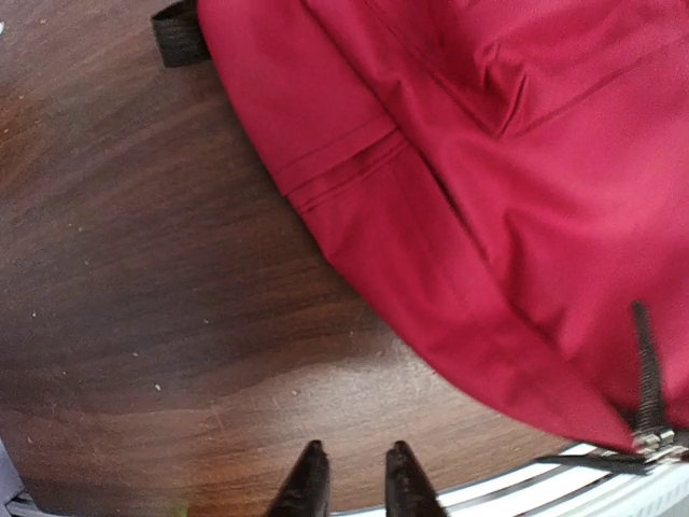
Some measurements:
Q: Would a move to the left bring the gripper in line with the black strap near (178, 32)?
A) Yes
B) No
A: A
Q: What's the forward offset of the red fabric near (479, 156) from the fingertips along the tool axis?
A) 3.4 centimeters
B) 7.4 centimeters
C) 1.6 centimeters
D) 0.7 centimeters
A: B
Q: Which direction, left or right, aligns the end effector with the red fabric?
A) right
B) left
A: A
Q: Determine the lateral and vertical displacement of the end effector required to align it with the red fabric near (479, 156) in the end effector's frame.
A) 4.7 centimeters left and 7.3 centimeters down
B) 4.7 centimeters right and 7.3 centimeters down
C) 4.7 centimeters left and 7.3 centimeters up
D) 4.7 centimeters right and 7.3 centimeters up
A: D
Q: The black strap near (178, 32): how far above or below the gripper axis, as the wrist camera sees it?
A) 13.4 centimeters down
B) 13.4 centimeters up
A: B
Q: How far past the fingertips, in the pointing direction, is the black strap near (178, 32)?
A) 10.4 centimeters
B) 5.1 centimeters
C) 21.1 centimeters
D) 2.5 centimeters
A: A
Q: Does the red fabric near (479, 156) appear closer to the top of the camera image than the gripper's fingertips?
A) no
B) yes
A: B
